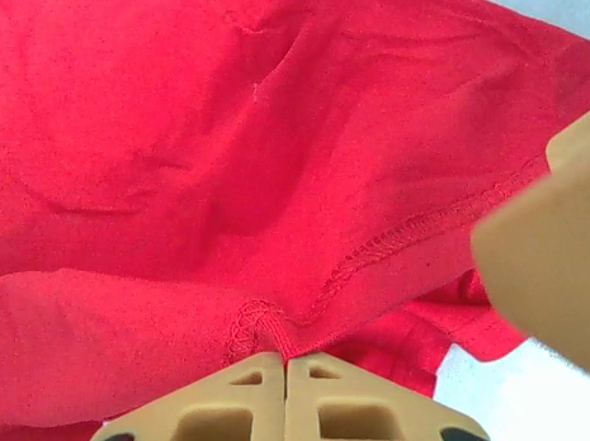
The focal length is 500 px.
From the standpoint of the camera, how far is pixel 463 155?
0.825 feet

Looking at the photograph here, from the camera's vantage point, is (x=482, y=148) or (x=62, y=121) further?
(x=62, y=121)

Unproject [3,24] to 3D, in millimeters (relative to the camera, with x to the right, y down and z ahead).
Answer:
(-199, -133, 321)

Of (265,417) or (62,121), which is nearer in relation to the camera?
(265,417)

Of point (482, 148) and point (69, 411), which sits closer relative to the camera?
point (69, 411)

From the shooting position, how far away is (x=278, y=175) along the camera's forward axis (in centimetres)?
27.5

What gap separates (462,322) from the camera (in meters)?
0.238

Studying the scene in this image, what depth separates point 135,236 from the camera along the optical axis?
27.9cm

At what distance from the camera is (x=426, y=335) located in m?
0.244

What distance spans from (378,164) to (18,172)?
8.53 inches

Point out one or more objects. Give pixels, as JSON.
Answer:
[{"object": "stitched hem", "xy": [411, 227]}]

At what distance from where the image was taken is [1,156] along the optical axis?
0.300 m

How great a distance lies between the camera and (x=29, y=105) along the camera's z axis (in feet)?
1.001

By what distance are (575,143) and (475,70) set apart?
0.487ft

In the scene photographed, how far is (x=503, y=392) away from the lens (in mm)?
248

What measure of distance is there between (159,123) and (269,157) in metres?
0.073

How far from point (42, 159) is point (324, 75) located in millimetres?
178

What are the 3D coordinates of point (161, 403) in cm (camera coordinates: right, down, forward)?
(-1.9, 2.7, 7.3)
